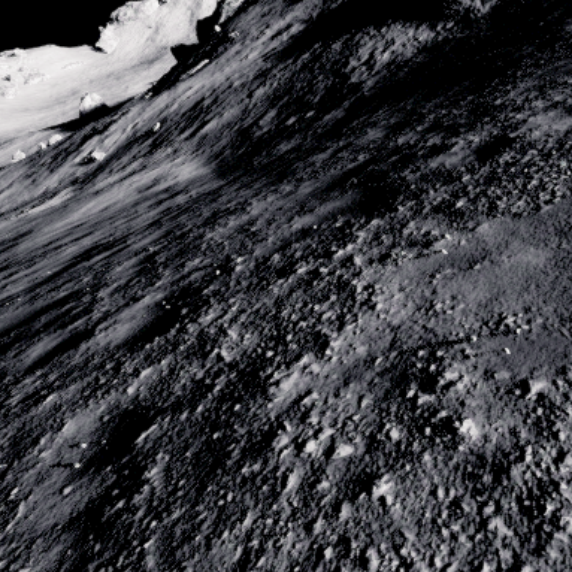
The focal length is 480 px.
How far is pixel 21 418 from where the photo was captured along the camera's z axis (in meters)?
2.92

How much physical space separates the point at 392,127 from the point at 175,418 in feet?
23.6

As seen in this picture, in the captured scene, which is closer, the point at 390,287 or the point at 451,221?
the point at 390,287

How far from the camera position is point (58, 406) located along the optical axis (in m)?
2.86

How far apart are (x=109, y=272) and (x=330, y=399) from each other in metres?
5.09

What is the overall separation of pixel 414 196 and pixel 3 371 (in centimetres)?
372

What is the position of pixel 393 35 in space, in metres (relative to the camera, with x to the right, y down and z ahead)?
(4.22, -9.58, 19.52)

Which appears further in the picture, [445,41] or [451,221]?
[445,41]

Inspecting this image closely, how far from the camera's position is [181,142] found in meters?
23.3

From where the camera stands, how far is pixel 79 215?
16.3 metres

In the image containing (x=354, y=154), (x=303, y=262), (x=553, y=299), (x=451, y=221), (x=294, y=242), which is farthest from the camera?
(x=354, y=154)

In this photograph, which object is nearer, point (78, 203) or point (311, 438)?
point (311, 438)

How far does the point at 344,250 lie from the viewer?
3.47 m

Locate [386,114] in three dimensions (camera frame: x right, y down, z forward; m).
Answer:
(2.11, -3.52, 10.32)

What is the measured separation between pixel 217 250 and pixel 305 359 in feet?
10.00

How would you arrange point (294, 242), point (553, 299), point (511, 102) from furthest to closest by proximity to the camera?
point (511, 102)
point (294, 242)
point (553, 299)

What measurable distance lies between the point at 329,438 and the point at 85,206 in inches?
683

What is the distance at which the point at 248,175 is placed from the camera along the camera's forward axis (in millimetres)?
11426

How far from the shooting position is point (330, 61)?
69.0ft

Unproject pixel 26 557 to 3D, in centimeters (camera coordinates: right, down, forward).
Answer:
(-97, 102, 173)

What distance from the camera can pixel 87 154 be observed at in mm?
32949

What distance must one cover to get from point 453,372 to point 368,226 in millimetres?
2156

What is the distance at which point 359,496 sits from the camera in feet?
4.59
